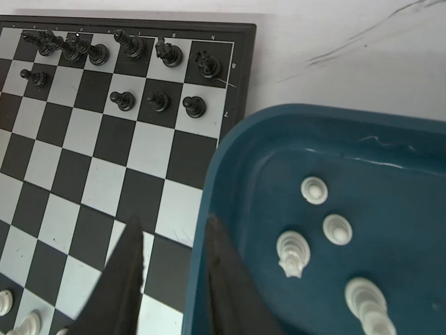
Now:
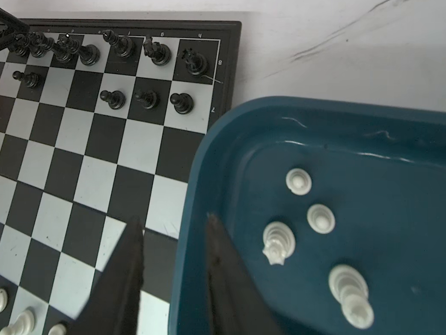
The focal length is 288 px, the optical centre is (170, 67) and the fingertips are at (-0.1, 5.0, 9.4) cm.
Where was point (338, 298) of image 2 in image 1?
[357, 313]
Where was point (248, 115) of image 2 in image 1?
[264, 123]
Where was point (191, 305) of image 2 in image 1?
[199, 311]
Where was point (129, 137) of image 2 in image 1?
[139, 139]
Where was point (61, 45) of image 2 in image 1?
[70, 44]
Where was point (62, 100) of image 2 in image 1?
[70, 100]
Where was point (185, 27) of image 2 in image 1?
[197, 29]
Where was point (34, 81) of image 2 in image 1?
[41, 80]
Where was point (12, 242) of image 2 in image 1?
[18, 243]
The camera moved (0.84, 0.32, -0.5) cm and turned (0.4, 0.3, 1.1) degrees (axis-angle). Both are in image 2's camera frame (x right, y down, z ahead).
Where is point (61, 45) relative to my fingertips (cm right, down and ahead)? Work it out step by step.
In image 1: (70, 44)
Lens distortion: small
Corrected for the turn = (70, 44) rotated by (-0.4, -0.3, -1.1) degrees = (68, 48)
Parallax in x = 68 - 61 = 7 px, too small to triangulate
Depth ~ 29.1 cm
Right of the camera = (x - centre x) * depth / focal length = (61 - 170) * 29.1 / 288 = -11.0 cm
Down from the camera = (y - centre y) * depth / focal length = (45 - 67) * 29.1 / 288 = -2.2 cm
Offset = (right, down, depth) - fingertips = (-11.0, -2.2, 29.1) - (-0.1, 5.0, 9.4) = (-10.9, -7.2, 19.7) cm
Between the fingers? no
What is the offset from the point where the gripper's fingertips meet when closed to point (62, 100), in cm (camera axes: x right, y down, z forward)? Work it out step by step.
In image 1: (70, 100)
Lens distortion: small
Corrected for the turn = (70, 100) rotated by (-0.4, -0.3, -1.1) degrees = (69, 104)
Parallax in x = 69 - 62 = 7 px, too small to triangulate
Depth ~ 28.2 cm
Right of the camera ~ -10.5 cm
Down from the camera ~ 3.0 cm
Offset = (right, down, depth) - fingertips = (-10.5, 3.0, 28.2) - (-0.1, 5.0, 9.4) = (-10.4, -2.0, 18.8) cm
Between the fingers? no
